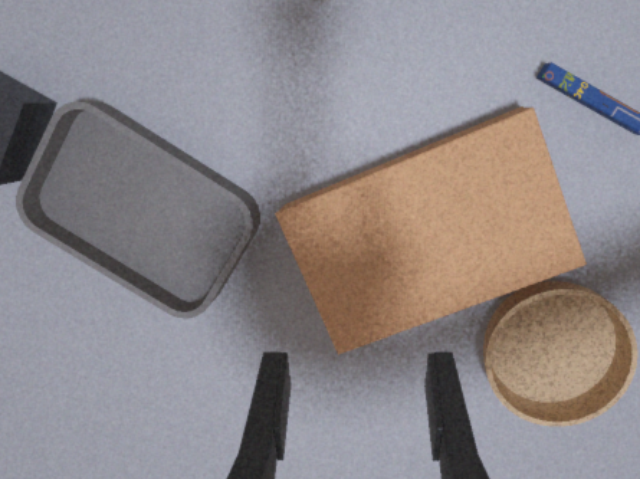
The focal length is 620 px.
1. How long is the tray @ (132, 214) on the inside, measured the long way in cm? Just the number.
13.0
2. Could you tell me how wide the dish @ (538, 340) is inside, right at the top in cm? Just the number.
8.6
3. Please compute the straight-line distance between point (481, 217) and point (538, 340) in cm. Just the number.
10.4
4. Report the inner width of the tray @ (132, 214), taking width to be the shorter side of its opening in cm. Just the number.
8.2
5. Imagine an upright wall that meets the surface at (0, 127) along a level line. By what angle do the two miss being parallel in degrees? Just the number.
90
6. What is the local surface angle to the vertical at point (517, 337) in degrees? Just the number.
90
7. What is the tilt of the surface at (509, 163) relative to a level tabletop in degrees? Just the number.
0
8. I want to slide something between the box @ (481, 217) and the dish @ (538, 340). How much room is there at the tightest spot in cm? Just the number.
1.0
